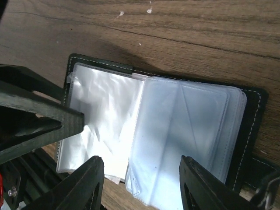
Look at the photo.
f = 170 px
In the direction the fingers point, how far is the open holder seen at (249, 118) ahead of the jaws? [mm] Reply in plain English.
Along the gripper's pointing direction, the open holder seen at (249, 118) lies ahead of the fingertips by 24mm.
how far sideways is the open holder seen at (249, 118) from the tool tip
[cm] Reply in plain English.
For the fingers to line up with the open holder seen at (249, 118), the hand should shift 6.9cm to the right.
